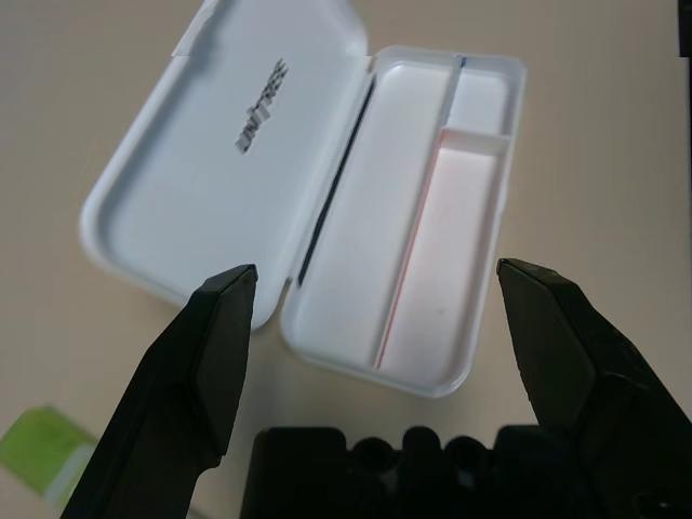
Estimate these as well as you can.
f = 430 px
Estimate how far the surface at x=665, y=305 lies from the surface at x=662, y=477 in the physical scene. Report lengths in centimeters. ~16.5 cm
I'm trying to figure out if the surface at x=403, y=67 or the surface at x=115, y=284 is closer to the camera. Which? The surface at x=115, y=284, it seems.
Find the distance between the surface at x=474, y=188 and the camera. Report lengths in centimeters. About 22.3 cm.
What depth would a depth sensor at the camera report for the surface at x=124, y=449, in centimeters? Close to 6.5 cm.
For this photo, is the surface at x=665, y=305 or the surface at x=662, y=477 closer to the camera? It looks like the surface at x=662, y=477 is nearer.
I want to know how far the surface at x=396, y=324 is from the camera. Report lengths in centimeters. It's 19.4 cm away.
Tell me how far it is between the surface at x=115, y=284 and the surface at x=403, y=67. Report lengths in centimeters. The distance is about 20.8 cm.
